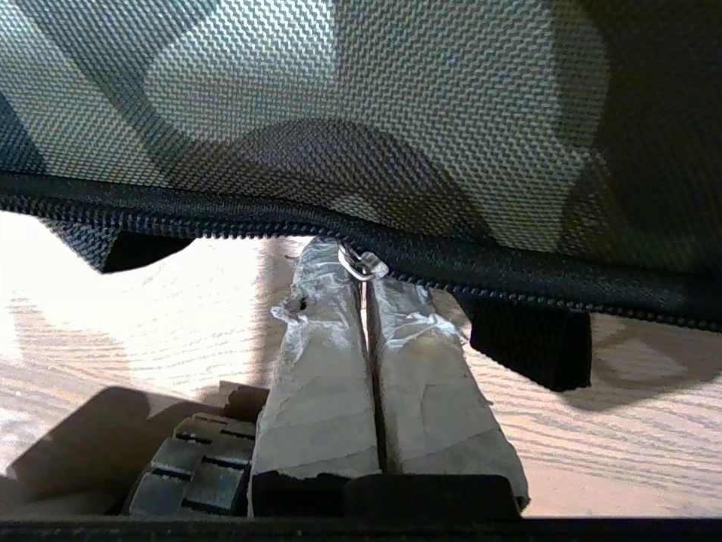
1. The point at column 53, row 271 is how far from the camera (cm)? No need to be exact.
34 cm
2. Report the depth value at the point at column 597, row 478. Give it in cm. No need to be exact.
33 cm
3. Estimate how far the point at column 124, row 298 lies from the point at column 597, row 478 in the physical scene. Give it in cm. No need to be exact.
35 cm
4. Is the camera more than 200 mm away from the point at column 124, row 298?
Yes
